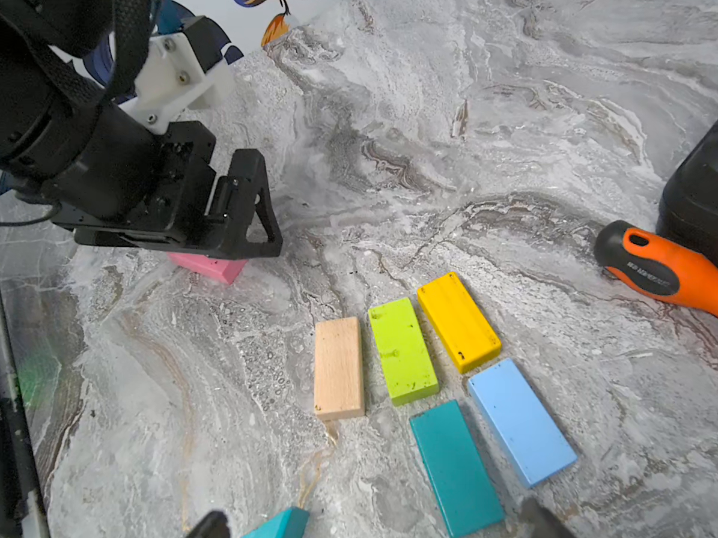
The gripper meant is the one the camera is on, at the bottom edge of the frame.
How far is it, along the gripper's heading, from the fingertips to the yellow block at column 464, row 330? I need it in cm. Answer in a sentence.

The remaining forward travel before the fingers are even with the yellow block at column 464, row 330 is 15.6 cm.

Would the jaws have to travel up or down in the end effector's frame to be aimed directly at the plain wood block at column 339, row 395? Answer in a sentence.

For pointing at the plain wood block at column 339, row 395, the required vertical shift in the end effector's frame is down.

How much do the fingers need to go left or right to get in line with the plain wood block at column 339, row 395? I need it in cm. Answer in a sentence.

The side-to-side move that centers the gripper on the plain wood block at column 339, row 395 is 2.6 cm to the left.

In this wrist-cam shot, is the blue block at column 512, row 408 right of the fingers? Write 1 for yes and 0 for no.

1

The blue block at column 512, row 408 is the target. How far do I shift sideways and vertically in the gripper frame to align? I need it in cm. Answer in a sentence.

In the gripper's own frame, pointing the fingers straight at the blue block at column 512, row 408 calls for a shift of 7.2 cm to the right and 6.0 cm down.

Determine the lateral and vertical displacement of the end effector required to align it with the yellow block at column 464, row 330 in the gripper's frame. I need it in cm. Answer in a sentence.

To line the gripper up with the yellow block at column 464, row 330 in its own frame, it should move 5.0 cm to the right and 3.8 cm down.

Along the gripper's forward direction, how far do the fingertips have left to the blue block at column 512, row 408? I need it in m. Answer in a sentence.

Depth-wise, along the approach, the blue block at column 512, row 408 lies in front of the fingers by 0.113 m.

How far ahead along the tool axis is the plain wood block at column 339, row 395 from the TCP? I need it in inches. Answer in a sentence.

In the pointing direction, the distance still to close between the jaws and the plain wood block at column 339, row 395 is 5.1 in.

